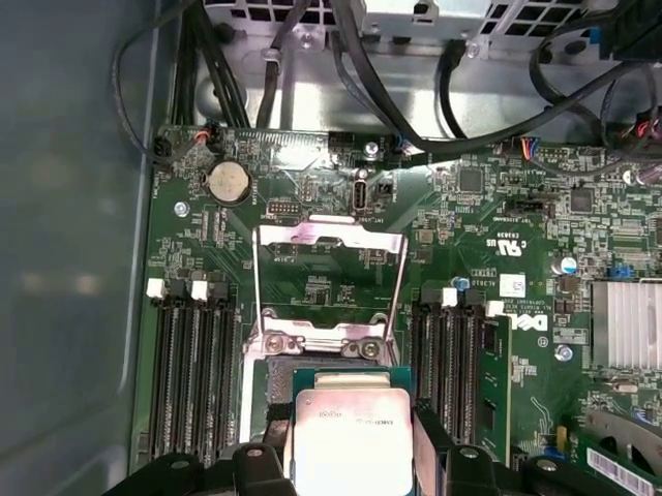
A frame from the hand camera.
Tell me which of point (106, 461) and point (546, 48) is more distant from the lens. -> point (546, 48)
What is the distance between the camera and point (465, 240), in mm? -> 208
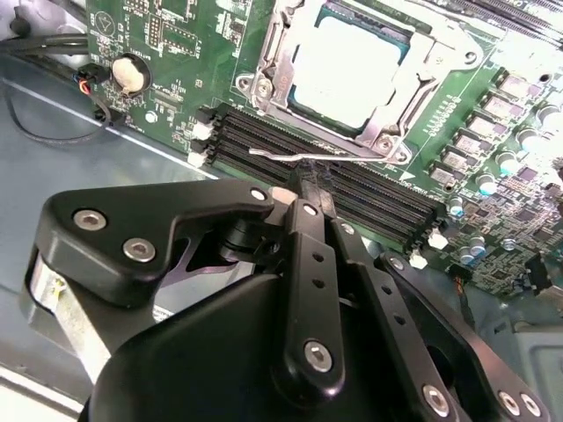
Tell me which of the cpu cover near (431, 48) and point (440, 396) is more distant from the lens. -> cpu cover near (431, 48)
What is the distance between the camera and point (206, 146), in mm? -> 205
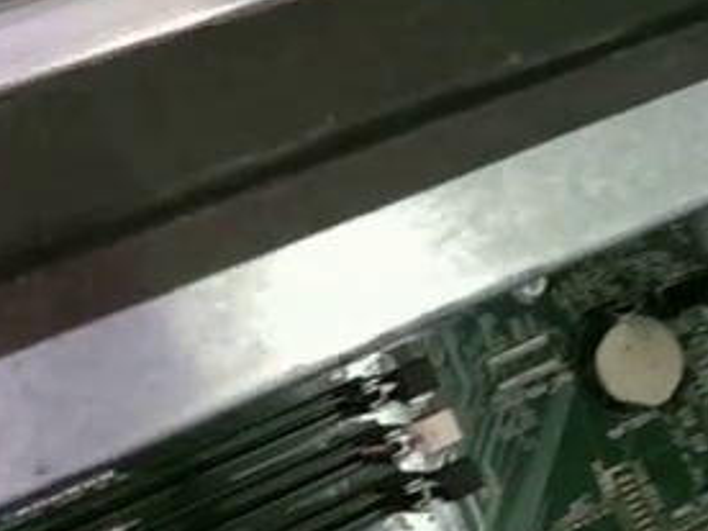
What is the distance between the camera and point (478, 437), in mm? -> 218
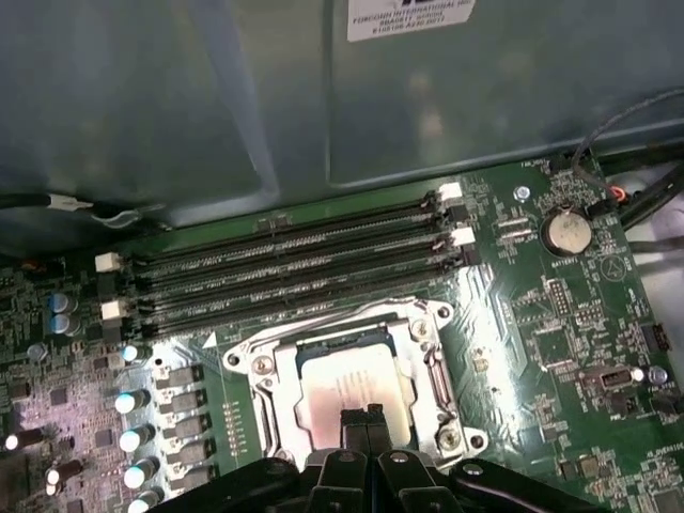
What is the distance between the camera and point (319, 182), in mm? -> 183
